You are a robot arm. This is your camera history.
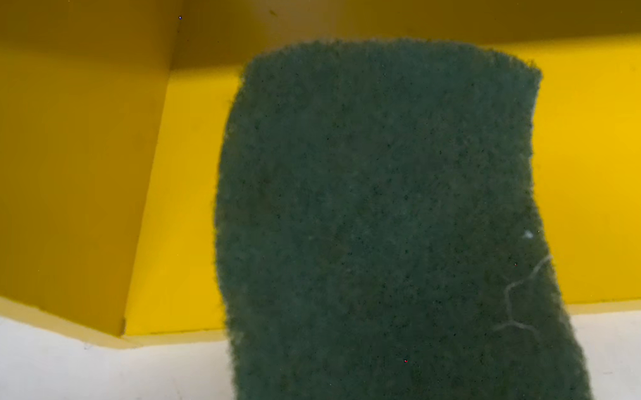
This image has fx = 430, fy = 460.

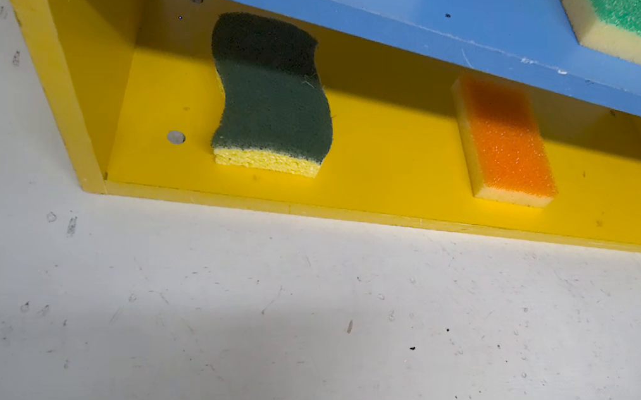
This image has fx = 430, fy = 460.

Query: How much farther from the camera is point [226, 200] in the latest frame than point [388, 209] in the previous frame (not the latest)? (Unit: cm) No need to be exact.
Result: 20 centimeters
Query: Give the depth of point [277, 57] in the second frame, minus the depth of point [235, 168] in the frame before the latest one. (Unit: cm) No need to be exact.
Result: 22 centimeters
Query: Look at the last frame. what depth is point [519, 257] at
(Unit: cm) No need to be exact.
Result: roughly 32 centimeters
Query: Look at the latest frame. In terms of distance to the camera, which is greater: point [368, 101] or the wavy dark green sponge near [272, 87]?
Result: point [368, 101]
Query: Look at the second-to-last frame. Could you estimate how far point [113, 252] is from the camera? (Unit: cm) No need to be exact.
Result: roughly 15 centimeters
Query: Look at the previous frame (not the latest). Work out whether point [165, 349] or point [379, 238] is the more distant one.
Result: point [165, 349]
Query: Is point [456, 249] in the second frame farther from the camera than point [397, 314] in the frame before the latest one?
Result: yes
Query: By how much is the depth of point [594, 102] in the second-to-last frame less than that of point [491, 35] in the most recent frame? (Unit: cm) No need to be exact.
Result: 5 centimeters
